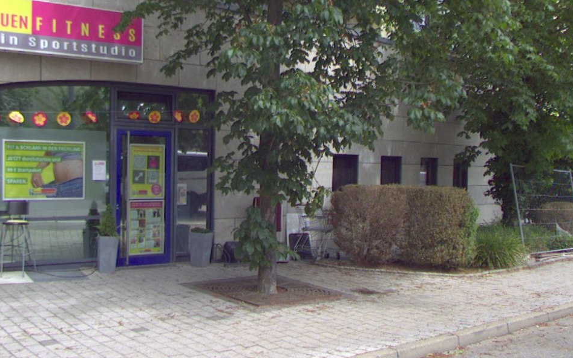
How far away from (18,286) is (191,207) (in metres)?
3.50

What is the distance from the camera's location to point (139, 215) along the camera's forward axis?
9.77 metres

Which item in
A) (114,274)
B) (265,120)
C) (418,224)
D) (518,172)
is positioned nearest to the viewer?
(265,120)

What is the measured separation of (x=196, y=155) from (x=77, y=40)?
2.70m

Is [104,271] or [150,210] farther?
[150,210]

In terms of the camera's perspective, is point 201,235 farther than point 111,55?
Yes

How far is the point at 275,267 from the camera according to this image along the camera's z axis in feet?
32.9

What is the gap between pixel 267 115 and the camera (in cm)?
715

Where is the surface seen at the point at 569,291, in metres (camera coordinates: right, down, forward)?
(4.09, 1.59, 9.15)

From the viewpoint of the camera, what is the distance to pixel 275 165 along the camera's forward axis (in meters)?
7.86

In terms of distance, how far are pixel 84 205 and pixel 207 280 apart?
2331 millimetres

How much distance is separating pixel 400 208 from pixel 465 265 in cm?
211

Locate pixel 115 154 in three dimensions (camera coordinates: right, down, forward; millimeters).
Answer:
(-2744, -377, 9405)

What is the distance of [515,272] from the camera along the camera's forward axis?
10944mm

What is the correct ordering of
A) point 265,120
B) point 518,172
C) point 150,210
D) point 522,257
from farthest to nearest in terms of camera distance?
point 518,172, point 522,257, point 150,210, point 265,120

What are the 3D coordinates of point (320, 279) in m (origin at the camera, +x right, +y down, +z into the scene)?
(0.52, 1.48, 9.31)

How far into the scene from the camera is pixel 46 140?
8885 millimetres

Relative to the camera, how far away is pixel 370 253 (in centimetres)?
1050

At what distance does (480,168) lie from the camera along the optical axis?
1647 cm

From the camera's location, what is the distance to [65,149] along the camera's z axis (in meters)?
9.03

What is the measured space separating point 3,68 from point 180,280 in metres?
3.90

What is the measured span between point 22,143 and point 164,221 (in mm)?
2557

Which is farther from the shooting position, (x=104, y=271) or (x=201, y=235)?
(x=201, y=235)
